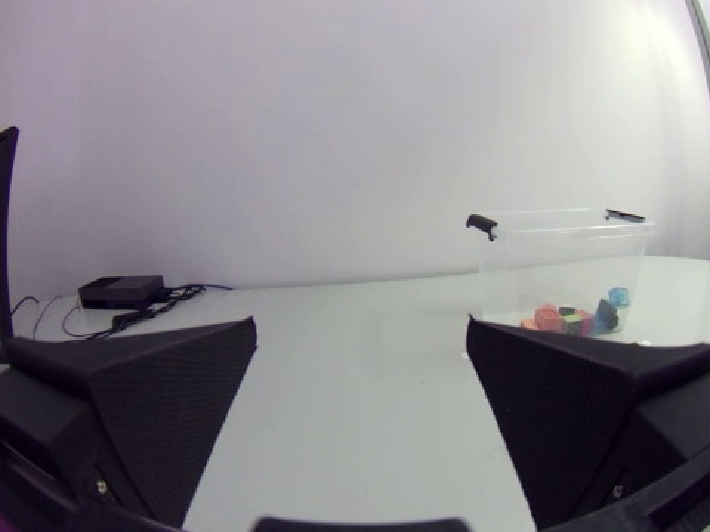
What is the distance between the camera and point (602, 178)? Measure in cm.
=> about 74.5 centimeters
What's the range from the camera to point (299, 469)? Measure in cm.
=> about 27.1 centimeters
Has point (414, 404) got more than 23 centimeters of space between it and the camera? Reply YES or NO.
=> YES
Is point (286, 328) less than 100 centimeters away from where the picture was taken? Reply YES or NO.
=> YES
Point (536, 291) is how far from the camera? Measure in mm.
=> about 396 millimeters
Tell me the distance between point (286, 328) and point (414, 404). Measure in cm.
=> about 29.5 centimeters
